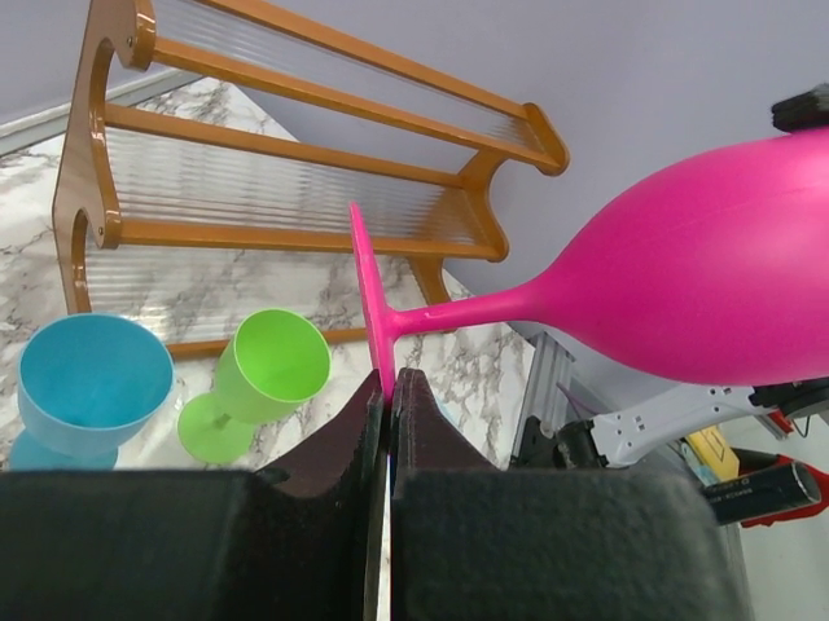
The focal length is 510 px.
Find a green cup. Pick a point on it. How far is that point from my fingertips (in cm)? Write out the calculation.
Where the fingertips would meet: at (394, 380), depth: about 14.9 cm
Green cup: at (275, 362), depth: about 46.8 cm
Forward = object depth - fingertip depth = 46.8 - 14.9 = 31.9 cm
Right of the fingertips: about -12.5 cm
Down from the fingertips: about 2.4 cm
Straight-line distance = sqrt(forward^2 + right^2 + down^2) = sqrt(31.9^2 + (-12.5)^2 + 2.4^2) = 34.3 cm
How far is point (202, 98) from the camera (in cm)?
73.9
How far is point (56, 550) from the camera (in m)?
0.03
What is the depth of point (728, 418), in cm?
53.2
